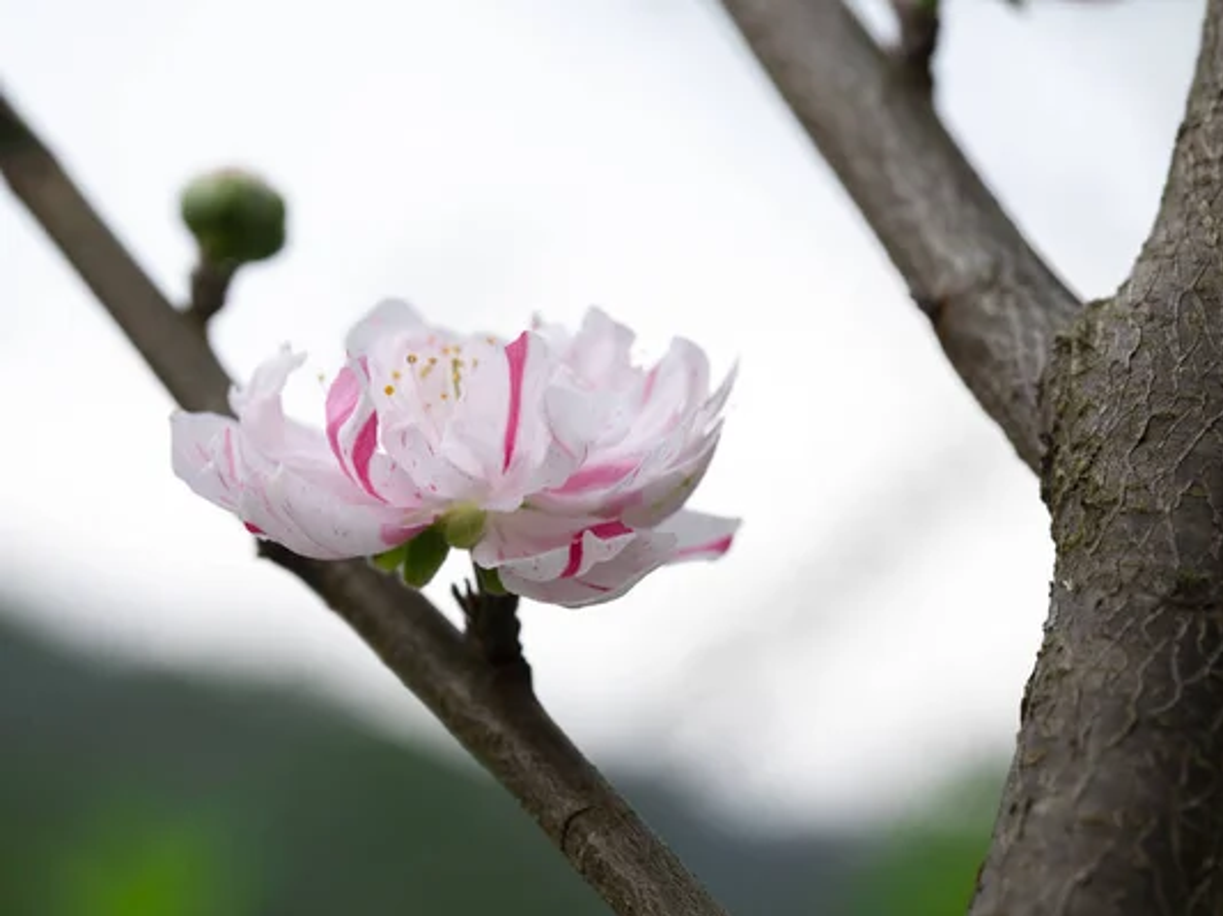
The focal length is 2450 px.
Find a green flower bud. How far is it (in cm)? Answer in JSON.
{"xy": [235, 216], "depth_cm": 21.8}
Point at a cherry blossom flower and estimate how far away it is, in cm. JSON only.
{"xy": [476, 453], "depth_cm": 16.8}
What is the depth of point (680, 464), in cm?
16.8
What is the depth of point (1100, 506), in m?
0.157
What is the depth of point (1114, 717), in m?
0.144
